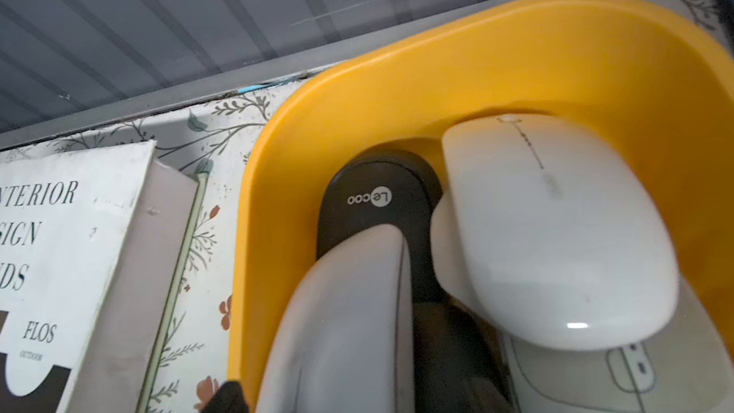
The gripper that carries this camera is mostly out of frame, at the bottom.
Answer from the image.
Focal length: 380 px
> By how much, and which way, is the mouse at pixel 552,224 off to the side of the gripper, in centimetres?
Best guess: 6.0 centimetres to the right.
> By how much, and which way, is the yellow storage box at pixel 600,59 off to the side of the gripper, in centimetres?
Best guess: 9.1 centimetres to the right.
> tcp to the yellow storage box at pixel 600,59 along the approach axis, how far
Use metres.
Estimated 0.078 metres.
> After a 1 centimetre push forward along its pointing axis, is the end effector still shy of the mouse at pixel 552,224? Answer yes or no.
yes
